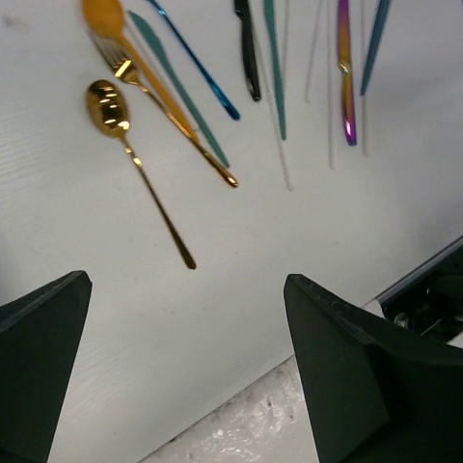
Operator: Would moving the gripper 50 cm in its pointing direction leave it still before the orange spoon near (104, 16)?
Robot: No
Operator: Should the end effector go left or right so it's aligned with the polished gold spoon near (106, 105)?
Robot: left
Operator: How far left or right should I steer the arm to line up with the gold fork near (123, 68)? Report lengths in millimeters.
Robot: 73 left
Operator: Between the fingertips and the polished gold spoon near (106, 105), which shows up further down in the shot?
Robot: The fingertips
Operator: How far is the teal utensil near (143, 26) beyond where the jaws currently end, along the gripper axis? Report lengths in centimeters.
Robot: 32.9
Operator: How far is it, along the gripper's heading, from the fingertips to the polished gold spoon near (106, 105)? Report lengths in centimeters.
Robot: 23.6
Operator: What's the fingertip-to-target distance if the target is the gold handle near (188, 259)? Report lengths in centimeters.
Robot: 25.3
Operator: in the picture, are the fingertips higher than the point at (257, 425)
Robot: Yes
